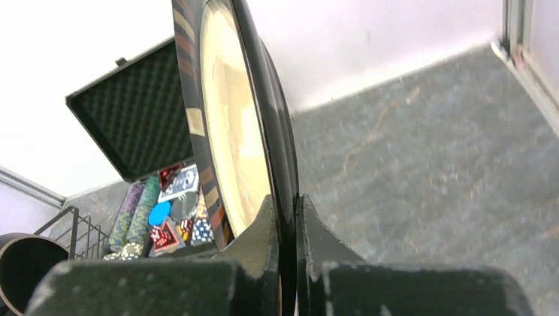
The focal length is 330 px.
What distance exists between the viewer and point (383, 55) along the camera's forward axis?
22.47 inches

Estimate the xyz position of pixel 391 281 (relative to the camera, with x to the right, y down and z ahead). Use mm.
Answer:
(11, 13, 32)

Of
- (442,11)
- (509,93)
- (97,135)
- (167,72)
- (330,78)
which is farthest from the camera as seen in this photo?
(97,135)

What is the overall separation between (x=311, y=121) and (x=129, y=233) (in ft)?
1.260

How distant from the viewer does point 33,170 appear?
2.913ft

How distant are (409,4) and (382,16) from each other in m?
0.043

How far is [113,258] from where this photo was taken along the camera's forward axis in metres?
0.574

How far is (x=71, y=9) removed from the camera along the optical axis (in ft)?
1.775

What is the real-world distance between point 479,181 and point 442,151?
67 mm

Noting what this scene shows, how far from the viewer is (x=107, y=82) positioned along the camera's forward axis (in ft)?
1.978

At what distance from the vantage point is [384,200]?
450 millimetres

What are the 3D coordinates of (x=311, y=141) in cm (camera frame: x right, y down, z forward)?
(5.9, -3.0, 58.9)

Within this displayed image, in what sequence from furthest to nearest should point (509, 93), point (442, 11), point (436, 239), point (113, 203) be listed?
point (113, 203) > point (442, 11) > point (509, 93) > point (436, 239)

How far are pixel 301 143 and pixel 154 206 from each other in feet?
0.979

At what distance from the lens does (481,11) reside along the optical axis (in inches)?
19.76

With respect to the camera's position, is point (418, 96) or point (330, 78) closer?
point (418, 96)

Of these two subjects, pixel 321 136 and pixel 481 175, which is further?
pixel 321 136

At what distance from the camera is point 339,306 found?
3.1 cm

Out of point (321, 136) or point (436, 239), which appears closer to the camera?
point (436, 239)

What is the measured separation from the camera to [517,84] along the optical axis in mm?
450

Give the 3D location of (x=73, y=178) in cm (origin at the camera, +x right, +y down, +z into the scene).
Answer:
(-56.4, 5.6, 90.8)

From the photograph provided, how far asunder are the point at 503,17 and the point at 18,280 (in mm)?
860

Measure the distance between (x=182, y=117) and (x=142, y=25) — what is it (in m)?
0.167
